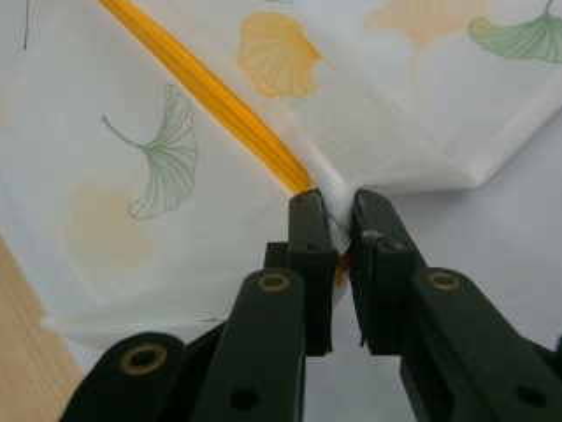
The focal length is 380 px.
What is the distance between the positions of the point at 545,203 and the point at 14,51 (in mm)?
272

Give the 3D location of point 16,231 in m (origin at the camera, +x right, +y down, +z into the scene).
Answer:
(-0.122, 0.009, 0.187)

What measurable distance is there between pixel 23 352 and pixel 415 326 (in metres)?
0.19

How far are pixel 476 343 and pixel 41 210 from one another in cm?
19.5

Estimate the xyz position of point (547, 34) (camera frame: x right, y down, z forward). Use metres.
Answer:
(0.109, -0.073, 0.147)

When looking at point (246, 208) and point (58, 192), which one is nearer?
point (246, 208)

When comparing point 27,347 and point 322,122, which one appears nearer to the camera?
point 322,122

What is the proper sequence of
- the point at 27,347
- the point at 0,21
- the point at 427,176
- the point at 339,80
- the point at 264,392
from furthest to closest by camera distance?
1. the point at 0,21
2. the point at 27,347
3. the point at 339,80
4. the point at 427,176
5. the point at 264,392

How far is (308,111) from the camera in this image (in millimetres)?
147

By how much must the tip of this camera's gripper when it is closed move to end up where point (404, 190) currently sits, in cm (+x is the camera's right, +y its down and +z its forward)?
(2.5, -1.4, 2.0)

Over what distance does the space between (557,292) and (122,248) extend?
0.562 feet

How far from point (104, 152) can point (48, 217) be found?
3.9cm

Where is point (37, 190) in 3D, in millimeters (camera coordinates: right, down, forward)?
(-115, -10, 191)

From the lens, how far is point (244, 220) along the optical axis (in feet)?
0.53

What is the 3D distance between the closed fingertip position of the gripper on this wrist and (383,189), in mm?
27

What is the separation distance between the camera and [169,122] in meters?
0.18

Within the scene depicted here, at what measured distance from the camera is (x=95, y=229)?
17.8 centimetres

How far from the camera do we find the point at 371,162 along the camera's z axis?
13.0cm

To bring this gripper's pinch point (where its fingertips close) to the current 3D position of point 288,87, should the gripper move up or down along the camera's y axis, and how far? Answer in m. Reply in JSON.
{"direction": "up", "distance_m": 0.057}

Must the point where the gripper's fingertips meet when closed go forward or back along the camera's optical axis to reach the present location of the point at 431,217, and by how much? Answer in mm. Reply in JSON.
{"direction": "forward", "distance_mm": 21}

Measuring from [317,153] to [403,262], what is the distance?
0.198 ft

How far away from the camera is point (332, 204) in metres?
0.11

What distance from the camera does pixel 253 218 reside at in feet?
0.52

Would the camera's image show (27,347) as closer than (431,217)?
No

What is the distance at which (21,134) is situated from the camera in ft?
0.67

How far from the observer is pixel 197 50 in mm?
175

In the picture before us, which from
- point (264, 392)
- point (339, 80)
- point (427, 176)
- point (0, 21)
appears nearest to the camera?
point (264, 392)
